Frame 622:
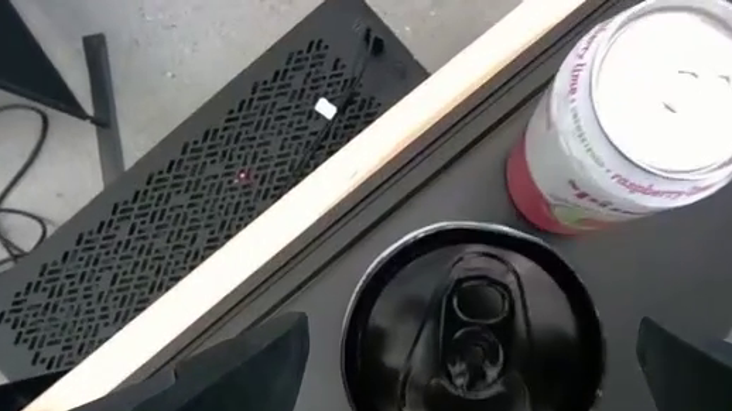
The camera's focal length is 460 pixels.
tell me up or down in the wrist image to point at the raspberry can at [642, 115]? up
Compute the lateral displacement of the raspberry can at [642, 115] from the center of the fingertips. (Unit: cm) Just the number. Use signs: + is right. 5.0
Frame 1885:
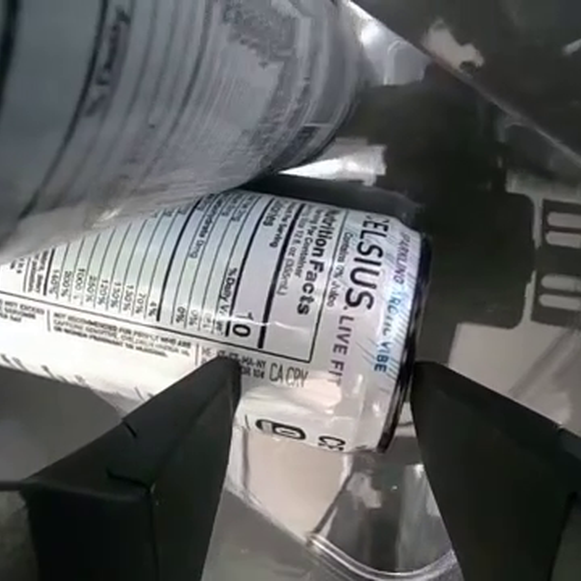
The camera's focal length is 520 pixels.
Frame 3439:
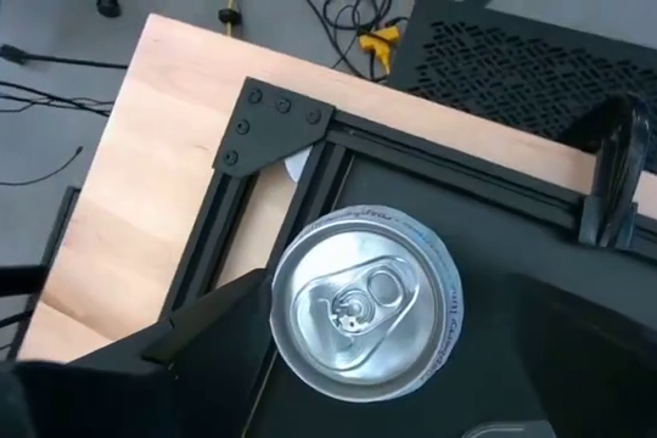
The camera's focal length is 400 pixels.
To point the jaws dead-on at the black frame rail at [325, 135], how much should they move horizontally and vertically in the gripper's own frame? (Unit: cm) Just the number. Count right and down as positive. [-2.6, -2.4]
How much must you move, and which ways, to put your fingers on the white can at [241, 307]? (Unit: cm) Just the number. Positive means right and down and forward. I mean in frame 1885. [-1.7, -1.8, 0.1]
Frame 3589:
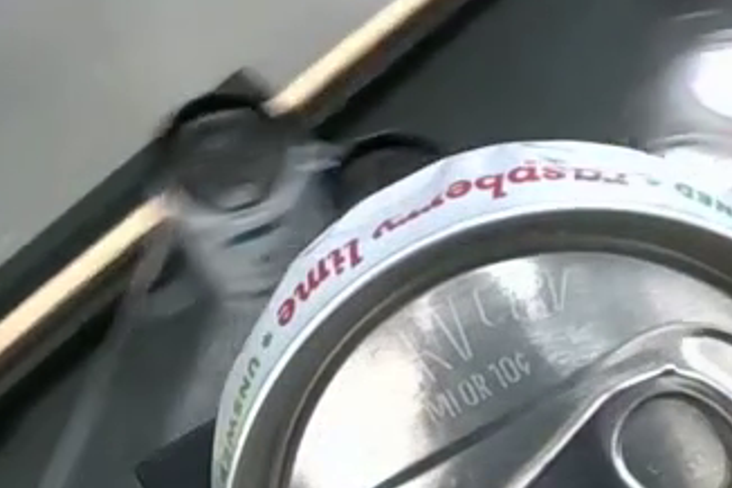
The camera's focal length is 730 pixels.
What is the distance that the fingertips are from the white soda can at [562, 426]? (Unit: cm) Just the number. 5.2
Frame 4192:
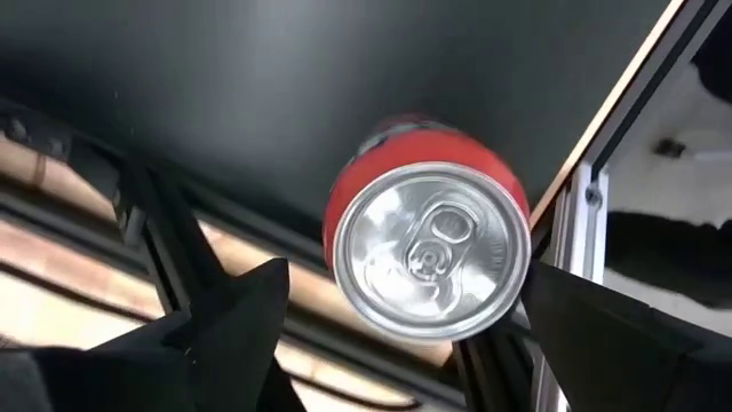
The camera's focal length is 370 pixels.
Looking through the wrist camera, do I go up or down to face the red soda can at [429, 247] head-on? up
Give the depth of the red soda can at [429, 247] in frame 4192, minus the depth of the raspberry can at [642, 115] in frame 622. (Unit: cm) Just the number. -2.8
